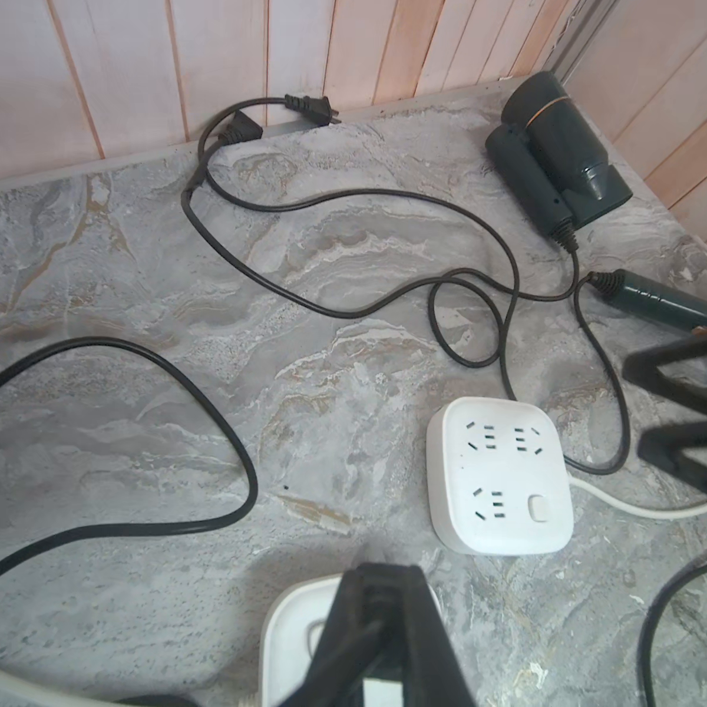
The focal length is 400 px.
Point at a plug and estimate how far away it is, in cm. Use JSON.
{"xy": [316, 109], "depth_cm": 38.8}
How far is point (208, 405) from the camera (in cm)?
24.6
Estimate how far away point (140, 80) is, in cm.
29.1
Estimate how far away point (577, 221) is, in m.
0.412
